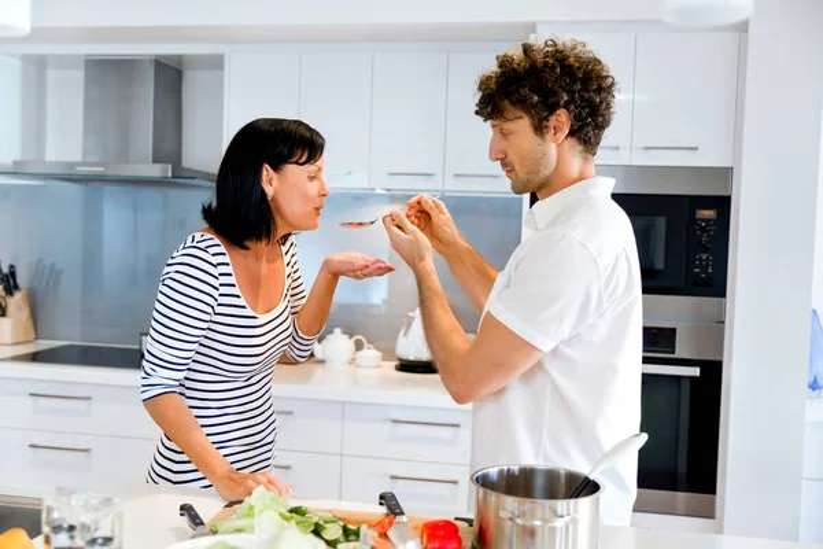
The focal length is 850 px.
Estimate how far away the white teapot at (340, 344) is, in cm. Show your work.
Edge pixels: (315, 344), (366, 344)
True size ~ 20.5 cm
Size in the image = 366 - 315 = 51 px
Distance = focal length * true size / size in the image = 850 * 20.5 / 51 = 341.7 cm
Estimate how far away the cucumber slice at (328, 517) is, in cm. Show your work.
Edge pixels: (313, 511), (339, 520)
True size ~ 3.9 cm
Size in the image = sqrt((339 - 313)**2 + (520 - 511)**2) = 28 px
Distance = focal length * true size / size in the image = 850 * 3.9 / 28 = 118.4 cm
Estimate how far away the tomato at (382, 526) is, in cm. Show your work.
Edge pixels: (374, 530), (394, 515)
True size ~ 3.6 cm
Size in the image = sqrt((394 - 374)**2 + (530 - 515)**2) = 25 px
Distance = focal length * true size / size in the image = 850 * 3.6 / 25 = 122.4 cm
